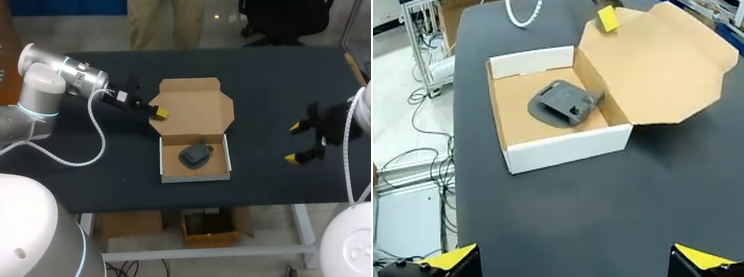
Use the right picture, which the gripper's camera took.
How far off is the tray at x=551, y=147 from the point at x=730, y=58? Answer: They're about 24.0cm apart.
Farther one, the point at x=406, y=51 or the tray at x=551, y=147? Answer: That's the point at x=406, y=51.
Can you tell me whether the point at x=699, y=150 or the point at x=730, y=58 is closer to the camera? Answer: It looks like the point at x=730, y=58 is nearer.
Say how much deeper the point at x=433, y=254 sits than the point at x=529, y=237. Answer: By about 59.7cm.
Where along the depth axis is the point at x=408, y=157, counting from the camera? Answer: Estimated at 125.4cm.
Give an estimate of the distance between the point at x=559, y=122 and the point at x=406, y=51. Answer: approx 248.4cm
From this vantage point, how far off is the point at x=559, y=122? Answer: Maybe 33.0cm.
